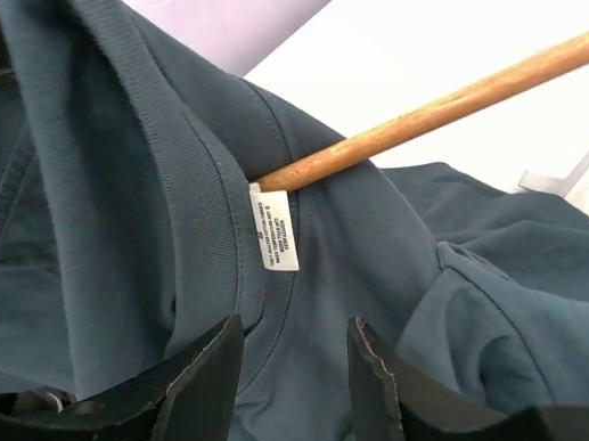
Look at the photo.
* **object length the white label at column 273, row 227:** 2.9 cm
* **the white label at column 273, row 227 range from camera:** 15.5 cm
